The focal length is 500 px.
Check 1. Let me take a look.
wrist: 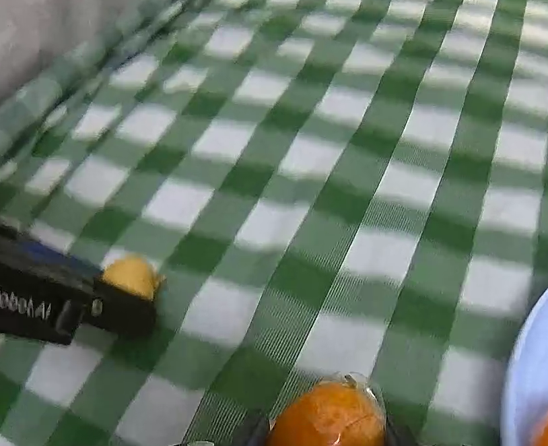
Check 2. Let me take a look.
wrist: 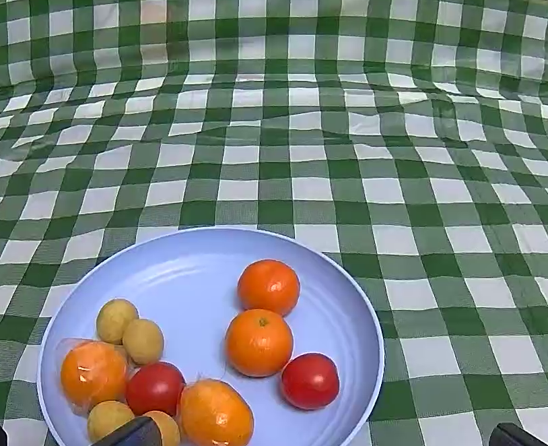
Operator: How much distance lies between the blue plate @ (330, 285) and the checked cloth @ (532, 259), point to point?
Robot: About 17.8 centimetres
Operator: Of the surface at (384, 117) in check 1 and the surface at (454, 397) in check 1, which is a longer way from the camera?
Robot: The surface at (384, 117) in check 1
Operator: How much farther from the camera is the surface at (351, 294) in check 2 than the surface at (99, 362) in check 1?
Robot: 8.0 centimetres
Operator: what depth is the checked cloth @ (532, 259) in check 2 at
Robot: About 36.6 centimetres
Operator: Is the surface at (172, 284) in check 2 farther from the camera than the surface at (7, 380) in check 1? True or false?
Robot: True
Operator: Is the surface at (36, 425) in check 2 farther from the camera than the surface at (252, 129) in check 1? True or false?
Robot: False
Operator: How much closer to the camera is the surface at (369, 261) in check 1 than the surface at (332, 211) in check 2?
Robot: 15.3 centimetres
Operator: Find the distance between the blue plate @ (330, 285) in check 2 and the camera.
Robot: About 31.7 centimetres
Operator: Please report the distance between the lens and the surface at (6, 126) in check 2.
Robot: About 54.2 centimetres
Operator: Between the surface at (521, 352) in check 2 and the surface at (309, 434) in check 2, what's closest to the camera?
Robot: The surface at (309, 434) in check 2
